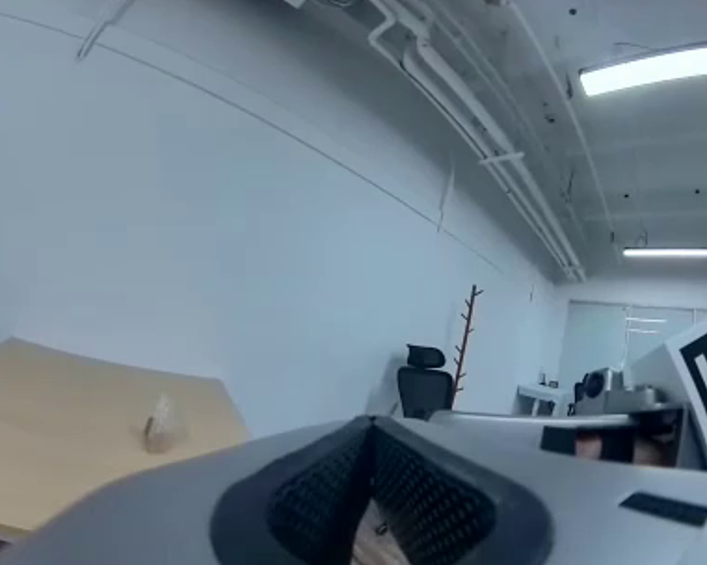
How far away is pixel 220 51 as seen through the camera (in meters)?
1.18

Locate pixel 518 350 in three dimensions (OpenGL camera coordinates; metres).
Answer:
(2.178, -0.916, -3.344)

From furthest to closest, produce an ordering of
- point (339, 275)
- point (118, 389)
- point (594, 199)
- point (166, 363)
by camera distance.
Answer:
point (594, 199) → point (339, 275) → point (166, 363) → point (118, 389)

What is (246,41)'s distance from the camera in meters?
1.26

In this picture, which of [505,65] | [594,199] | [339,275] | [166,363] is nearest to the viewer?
[166,363]

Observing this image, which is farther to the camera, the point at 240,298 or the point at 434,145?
the point at 434,145

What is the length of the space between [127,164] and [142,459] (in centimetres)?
117.4

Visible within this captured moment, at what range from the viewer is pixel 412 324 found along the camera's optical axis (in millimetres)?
2095

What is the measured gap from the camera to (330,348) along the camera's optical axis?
167.4 cm

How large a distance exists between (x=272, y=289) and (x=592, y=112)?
3.33 m

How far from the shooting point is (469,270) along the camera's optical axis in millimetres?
2556

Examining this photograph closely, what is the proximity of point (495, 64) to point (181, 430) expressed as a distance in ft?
10.72

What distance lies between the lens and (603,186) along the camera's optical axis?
2980 mm

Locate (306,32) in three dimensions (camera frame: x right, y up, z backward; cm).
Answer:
(-32.9, 164.5, -146.6)

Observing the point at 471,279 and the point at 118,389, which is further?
the point at 471,279

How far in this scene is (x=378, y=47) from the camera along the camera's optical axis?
134.1 cm

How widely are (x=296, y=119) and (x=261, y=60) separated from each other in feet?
1.38

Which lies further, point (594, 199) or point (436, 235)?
point (594, 199)

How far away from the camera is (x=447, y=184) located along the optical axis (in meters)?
2.31

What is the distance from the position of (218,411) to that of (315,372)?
0.73m

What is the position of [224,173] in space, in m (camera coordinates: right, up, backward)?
(-0.643, 0.536, -1.274)

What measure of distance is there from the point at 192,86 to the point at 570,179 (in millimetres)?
4024

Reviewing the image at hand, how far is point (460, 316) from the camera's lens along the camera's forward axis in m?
2.49
